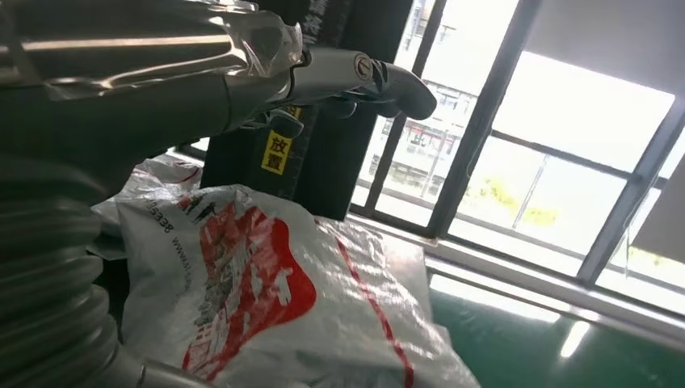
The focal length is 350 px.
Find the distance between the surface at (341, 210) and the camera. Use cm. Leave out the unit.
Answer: 32.1
